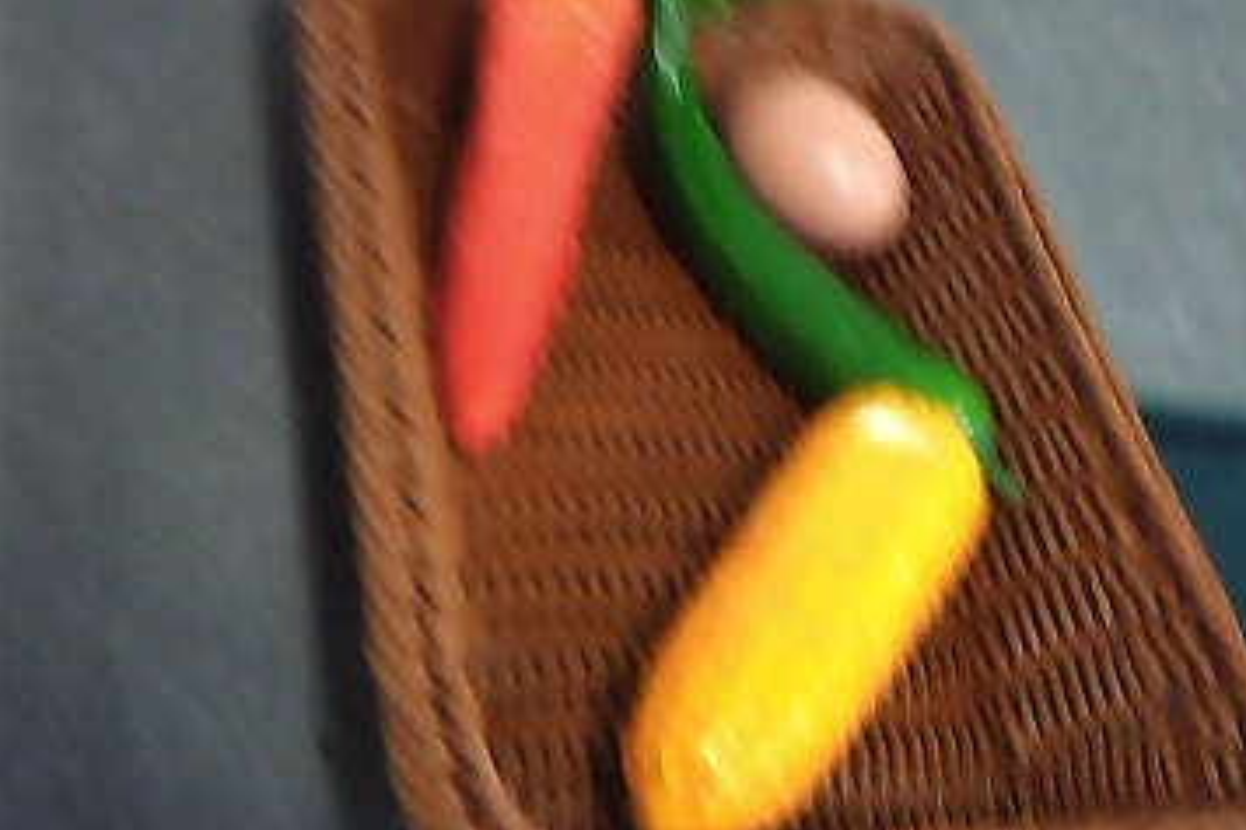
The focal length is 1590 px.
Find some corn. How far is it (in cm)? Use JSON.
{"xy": [806, 614], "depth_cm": 33.2}
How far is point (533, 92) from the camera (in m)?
0.389
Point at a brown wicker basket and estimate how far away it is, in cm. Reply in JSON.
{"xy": [1086, 667], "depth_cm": 38.5}
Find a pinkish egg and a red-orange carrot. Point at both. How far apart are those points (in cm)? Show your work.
Pinkish egg: pixel (820, 159), depth ≈ 44.7 cm
Red-orange carrot: pixel (526, 166), depth ≈ 38.3 cm
Gap in the image plane ≈ 7.1 cm
Depth gap = 44.7 - 38.3 = 6.4 cm
Distance = √(gap in the image plane² + depth gap²) = √(7.1² + 6.4²) = 9.6 cm
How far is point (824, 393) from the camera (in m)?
0.414
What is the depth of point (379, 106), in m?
0.350
